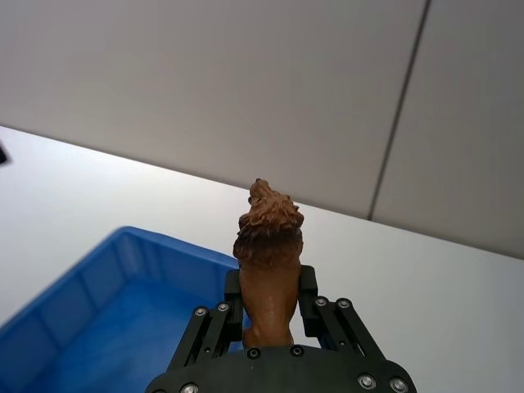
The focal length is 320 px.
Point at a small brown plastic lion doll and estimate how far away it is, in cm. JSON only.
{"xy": [268, 254], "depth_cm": 15.5}
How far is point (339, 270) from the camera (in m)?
0.412
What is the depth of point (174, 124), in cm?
56.8
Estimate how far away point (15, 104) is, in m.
0.709
